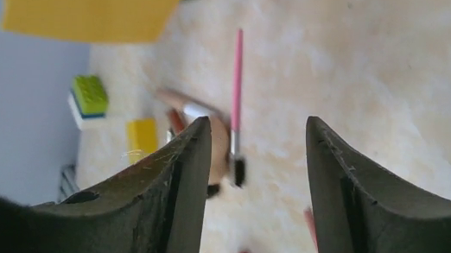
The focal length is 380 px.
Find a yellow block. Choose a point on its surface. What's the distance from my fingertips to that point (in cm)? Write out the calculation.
Where the fingertips would meet: pixel (258, 124), depth ≈ 14.9 cm
Yellow block: pixel (140, 128), depth ≈ 41.8 cm
Ahead = object depth − fingertip depth = 41.8 − 14.9 = 26.9 cm
Right of the fingertips ≈ -14.0 cm
Down from the fingertips ≈ 4.2 cm
Total distance = √(ahead² + right² + down²) = √(26.9² + (-14.0)² + 4.2²) = 30.6 cm
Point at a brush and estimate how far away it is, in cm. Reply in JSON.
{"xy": [237, 158], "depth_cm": 32.0}
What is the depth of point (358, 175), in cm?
8.8
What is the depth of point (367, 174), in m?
0.089
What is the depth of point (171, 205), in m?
0.086
